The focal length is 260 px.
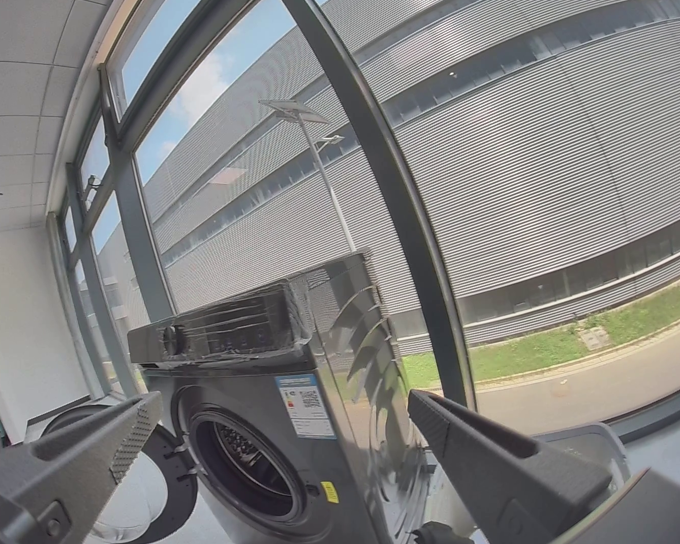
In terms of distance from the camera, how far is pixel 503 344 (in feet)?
2.33

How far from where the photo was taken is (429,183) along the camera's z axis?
2.292 feet

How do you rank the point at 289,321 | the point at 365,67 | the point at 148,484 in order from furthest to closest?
the point at 365,67 > the point at 148,484 > the point at 289,321

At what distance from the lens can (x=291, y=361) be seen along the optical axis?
33.6 centimetres

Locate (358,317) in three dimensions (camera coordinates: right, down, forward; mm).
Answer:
(34, 82, 480)

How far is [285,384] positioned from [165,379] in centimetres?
32.9

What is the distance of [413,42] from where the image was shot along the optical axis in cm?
60.1

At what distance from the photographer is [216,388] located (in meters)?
0.40

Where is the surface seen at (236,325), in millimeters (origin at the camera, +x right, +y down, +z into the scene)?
(-140, 75, 338)

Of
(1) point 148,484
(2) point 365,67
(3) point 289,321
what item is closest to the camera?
(3) point 289,321

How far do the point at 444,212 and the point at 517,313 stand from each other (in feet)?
1.12

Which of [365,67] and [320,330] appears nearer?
[320,330]

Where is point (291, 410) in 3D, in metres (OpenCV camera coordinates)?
(-0.063, 0.198, 0.350)

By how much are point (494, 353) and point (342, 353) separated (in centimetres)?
56.0

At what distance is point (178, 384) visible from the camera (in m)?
0.45

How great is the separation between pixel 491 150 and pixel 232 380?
785mm

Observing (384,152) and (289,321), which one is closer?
(289,321)

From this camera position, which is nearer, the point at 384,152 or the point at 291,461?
the point at 291,461

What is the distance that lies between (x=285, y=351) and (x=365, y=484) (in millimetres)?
303

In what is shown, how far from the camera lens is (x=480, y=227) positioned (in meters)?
0.67

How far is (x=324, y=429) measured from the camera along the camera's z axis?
34.5 cm

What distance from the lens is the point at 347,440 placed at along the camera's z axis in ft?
1.21

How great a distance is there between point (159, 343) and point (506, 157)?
35.96 inches
